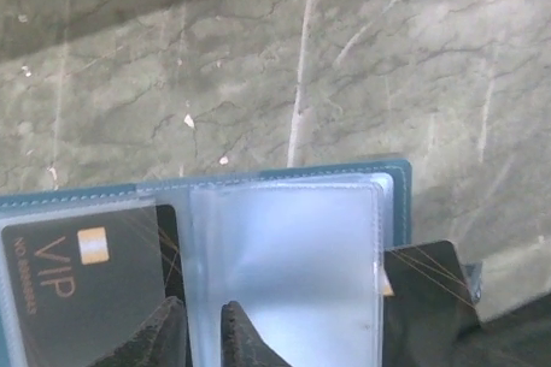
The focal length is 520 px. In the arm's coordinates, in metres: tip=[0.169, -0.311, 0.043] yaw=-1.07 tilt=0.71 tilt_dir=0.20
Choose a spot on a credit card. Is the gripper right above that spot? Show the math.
Credit card: pixel (418, 306)
Going straight down, the gripper lands at: (183, 277)
Offset right in the image ≈ 0.071 m
Offset up in the image ≈ -0.005 m
Image right, in the arm's axes = (cos(yaw), sin(yaw)) = (cos(-1.07), sin(-1.07)) = (0.480, -0.877)
Image up, in the arm's axes = (-sin(yaw), cos(yaw)) = (0.877, 0.480)
Move = offset right × image right + offset up × image up = 0.071 × (0.480, -0.877) + (-0.005) × (0.877, 0.480) = (0.030, -0.065) m
New position = tip + move = (0.169, -0.311) + (0.030, -0.065) = (0.199, -0.376) m
Distance to move = √(0.030² + (-0.065)²) = 0.072 m
Lined up (within 0.02 m)? 0.072 ≥ 0.02, so no
